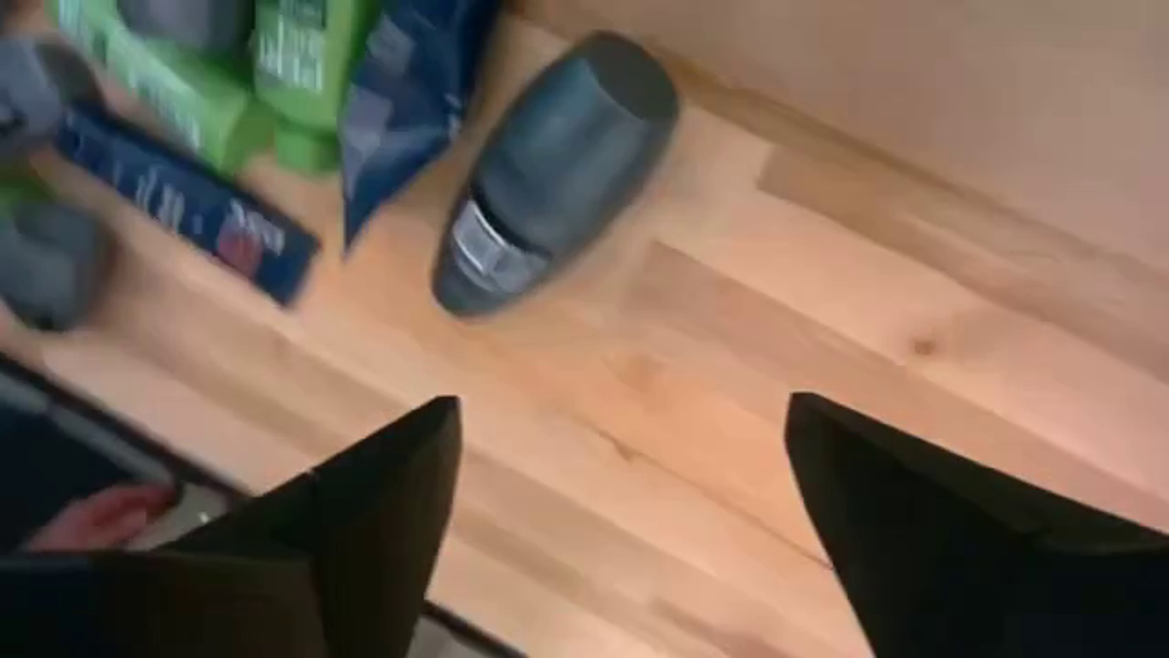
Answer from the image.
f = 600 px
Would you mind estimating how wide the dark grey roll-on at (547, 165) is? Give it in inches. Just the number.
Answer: 1.6
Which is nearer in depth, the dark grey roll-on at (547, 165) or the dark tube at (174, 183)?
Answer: dark grey roll-on
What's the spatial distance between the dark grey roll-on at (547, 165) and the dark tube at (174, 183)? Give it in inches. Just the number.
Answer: 6.8
